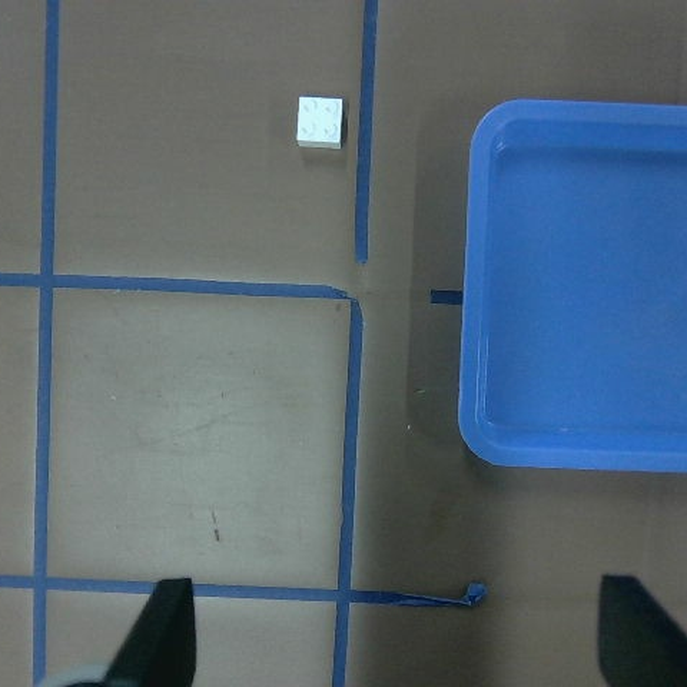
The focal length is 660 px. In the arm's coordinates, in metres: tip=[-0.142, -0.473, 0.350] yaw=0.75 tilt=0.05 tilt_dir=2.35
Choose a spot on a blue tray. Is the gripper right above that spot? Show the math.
Blue tray: pixel (633, 299)
Going straight down, the gripper lands at: (365, 394)
Offset right in the image ≈ 0.207 m
Offset up in the image ≈ 0.072 m
Image right, in the arm's axes = (cos(yaw), sin(yaw)) = (cos(0.75), sin(0.75)) = (0.732, 0.682)
Image up, in the arm's axes = (-sin(yaw), cos(yaw)) = (-0.682, 0.732)
Move = offset right · image right + offset up · image up = 0.207 · (0.732, 0.682) + 0.072 · (-0.682, 0.732) = (0.102, 0.194) m
New position = tip + move = (-0.142, -0.473) + (0.102, 0.194) = (-0.040, -0.279) m
Distance to move = √(0.102² + 0.194²) = 0.219 m
Lined up (within 0.02 m)? 0.219 ≥ 0.02, so no
